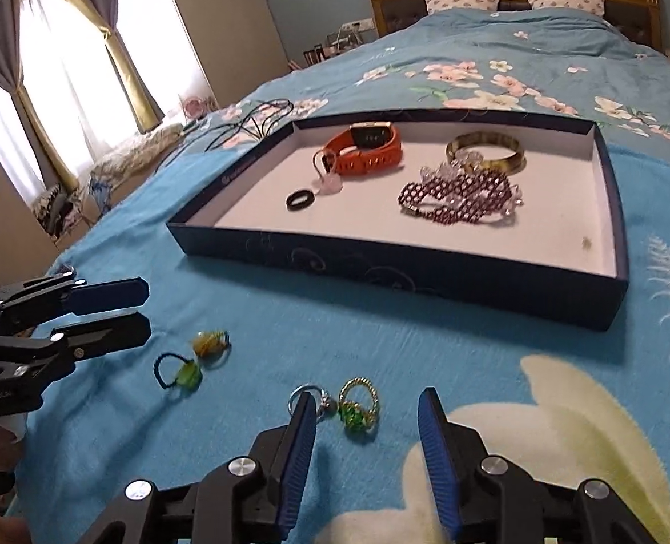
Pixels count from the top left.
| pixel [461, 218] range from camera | 20 cm. |
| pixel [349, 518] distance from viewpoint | 10 cm. |
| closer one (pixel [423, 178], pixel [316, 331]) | Pixel [316, 331]. |
